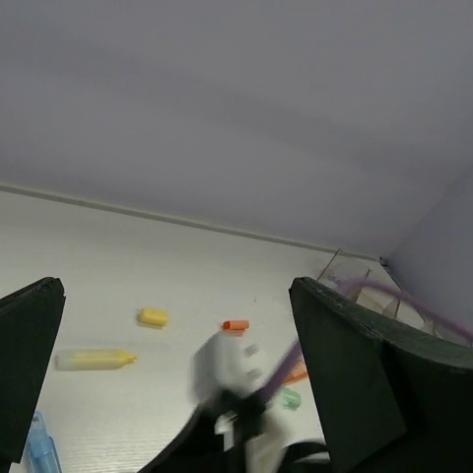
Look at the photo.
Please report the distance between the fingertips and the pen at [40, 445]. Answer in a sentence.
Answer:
The pen at [40, 445] lies roughly 34 centimetres from the fingertips.
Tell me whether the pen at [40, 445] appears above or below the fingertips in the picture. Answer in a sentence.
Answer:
The pen at [40, 445] appears below the fingertips in the picture.
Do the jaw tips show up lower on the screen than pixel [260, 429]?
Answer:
No.
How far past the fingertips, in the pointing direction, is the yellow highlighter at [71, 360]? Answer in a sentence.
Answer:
The axial distance from the jaws to the yellow highlighter at [71, 360] is 11 centimetres.
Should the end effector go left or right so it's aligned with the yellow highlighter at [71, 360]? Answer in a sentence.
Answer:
In this image, the yellow highlighter at [71, 360] sits on the gripper's left.
